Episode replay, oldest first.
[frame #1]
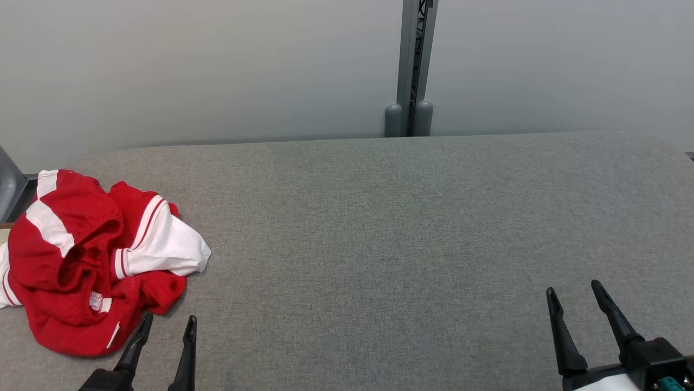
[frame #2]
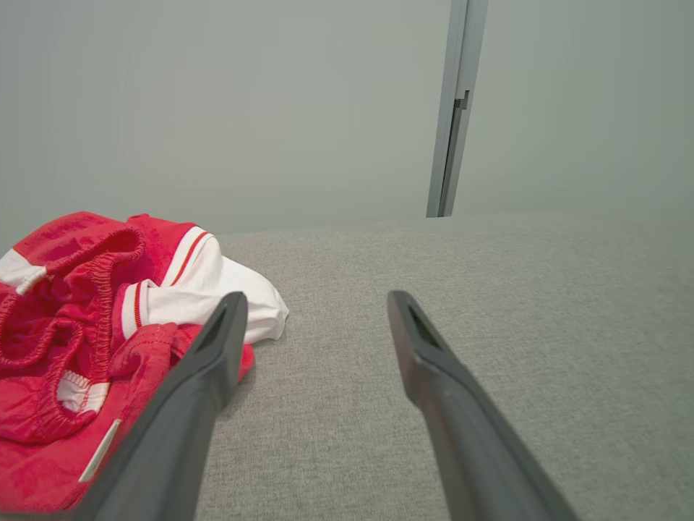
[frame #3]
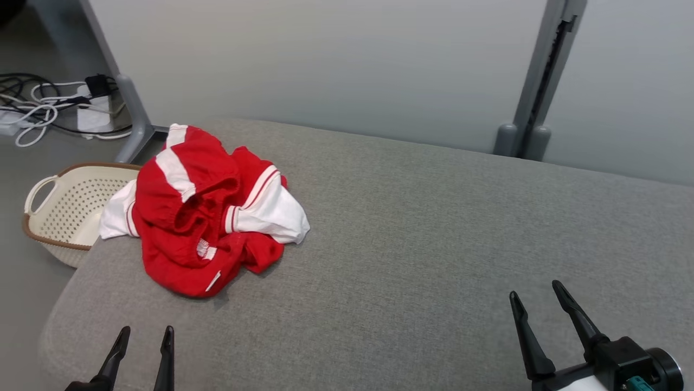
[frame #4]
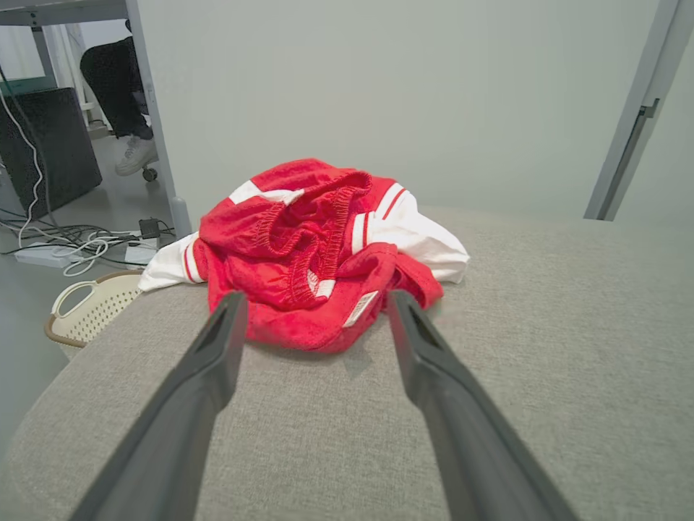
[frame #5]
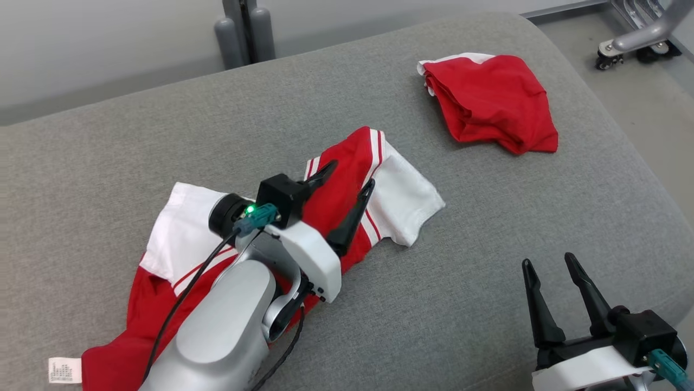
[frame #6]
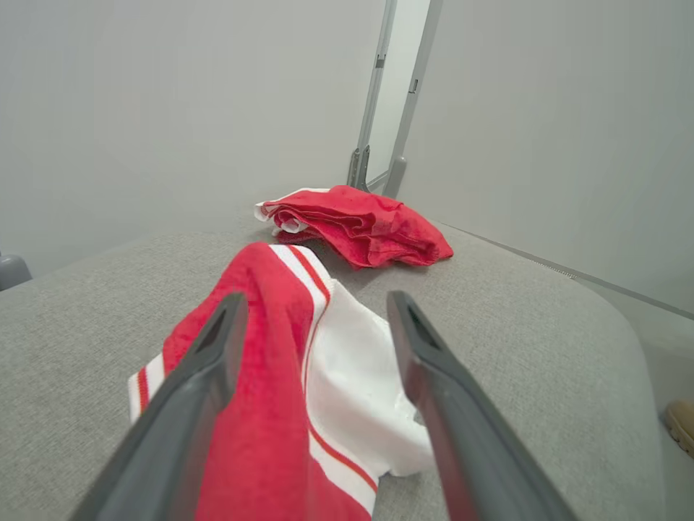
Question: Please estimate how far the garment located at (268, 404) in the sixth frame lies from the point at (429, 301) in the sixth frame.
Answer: About 24.0 cm

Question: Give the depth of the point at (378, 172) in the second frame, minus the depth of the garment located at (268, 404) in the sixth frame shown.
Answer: 64.0 cm

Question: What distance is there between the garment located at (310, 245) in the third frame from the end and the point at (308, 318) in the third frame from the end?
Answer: About 8.2 cm

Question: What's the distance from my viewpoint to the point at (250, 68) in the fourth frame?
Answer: About 75.4 cm

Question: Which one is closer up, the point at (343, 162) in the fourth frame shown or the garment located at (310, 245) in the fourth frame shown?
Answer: The garment located at (310, 245) in the fourth frame shown

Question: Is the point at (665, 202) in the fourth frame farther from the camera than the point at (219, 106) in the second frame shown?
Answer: Yes

